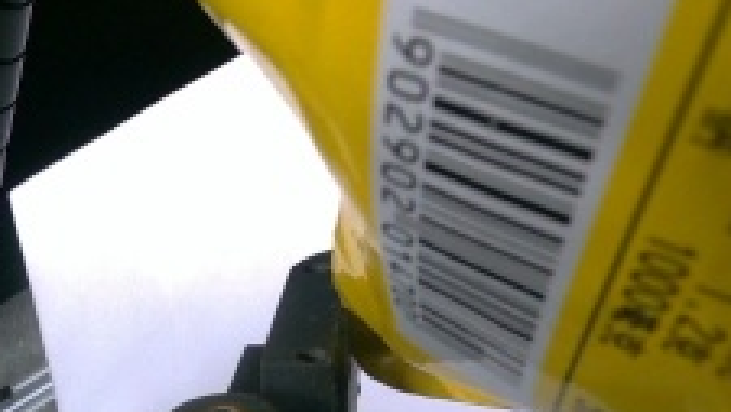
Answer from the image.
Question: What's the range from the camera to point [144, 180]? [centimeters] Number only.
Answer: 36.8

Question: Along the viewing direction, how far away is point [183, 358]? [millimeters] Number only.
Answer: 274

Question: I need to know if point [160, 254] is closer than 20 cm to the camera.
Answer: No

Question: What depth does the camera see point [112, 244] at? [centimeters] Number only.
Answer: 33.8

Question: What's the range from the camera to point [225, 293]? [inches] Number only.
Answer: 11.4

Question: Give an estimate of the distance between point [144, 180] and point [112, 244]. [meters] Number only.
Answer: 0.044

